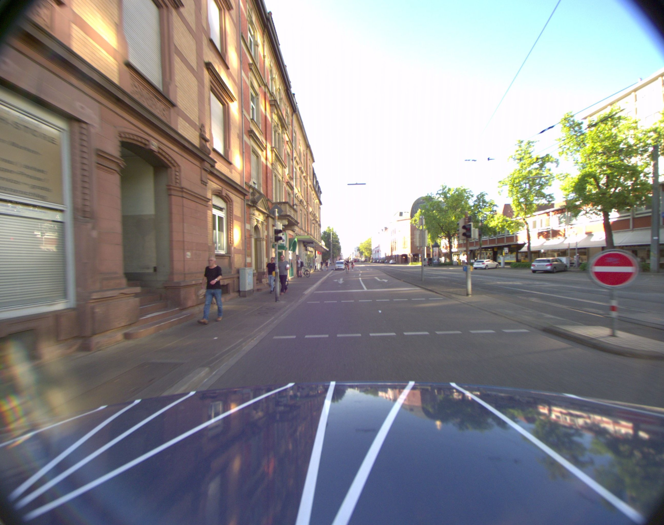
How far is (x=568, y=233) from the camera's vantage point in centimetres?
3016

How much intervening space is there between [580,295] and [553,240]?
101 ft

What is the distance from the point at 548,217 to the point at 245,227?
41632 millimetres

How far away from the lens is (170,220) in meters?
6.07

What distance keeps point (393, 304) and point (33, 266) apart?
8.98 m

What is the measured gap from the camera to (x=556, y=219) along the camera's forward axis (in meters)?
32.0

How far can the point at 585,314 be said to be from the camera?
6.59 meters

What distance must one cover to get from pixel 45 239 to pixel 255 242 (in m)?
9.51

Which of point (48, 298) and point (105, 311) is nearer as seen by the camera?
point (48, 298)

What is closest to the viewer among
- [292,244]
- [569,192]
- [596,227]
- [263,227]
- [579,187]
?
[263,227]

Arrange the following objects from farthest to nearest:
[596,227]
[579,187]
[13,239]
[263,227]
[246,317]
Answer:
[596,227] → [579,187] → [263,227] → [246,317] → [13,239]

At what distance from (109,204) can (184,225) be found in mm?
2044

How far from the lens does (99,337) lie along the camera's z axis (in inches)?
161

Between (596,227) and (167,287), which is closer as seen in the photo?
(167,287)

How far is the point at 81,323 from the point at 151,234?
9.64 feet

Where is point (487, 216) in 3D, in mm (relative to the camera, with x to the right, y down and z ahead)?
(26295, -8349, 39829)

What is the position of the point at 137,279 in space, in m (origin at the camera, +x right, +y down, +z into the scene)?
(-5.21, 0.38, 6.21)

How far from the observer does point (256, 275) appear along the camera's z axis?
13.2 meters

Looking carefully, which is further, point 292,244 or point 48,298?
point 292,244

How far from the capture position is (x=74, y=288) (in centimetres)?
386

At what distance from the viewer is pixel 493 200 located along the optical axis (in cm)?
3975

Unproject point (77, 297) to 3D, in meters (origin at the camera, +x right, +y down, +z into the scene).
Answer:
(-4.24, 0.54, 3.86)

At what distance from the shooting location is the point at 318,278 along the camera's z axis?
21.5 m
